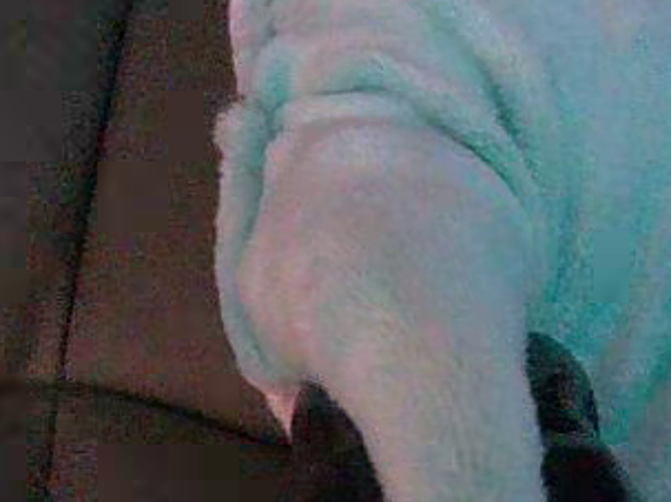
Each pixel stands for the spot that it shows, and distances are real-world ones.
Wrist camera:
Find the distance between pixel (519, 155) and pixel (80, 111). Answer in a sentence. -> The actual distance between pixel (519, 155) and pixel (80, 111) is close to 27.9 centimeters.
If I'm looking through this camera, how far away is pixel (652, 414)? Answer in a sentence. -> The range from the camera to pixel (652, 414) is 9.9 centimeters.
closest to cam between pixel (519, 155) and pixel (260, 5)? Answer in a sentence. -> Depth-wise, of pixel (519, 155) and pixel (260, 5), the nearer is pixel (519, 155).
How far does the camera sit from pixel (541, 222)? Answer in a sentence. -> The picture puts pixel (541, 222) at a depth of 10.2 centimeters.
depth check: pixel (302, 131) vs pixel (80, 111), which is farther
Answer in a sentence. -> Of pixel (302, 131) and pixel (80, 111), the one farther from the camera is pixel (80, 111).
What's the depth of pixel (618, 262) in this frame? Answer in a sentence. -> Along the camera's viewing axis, pixel (618, 262) is 10.8 centimeters out.
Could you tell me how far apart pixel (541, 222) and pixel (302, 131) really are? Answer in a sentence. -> Pixel (541, 222) and pixel (302, 131) are 2.9 centimeters apart.
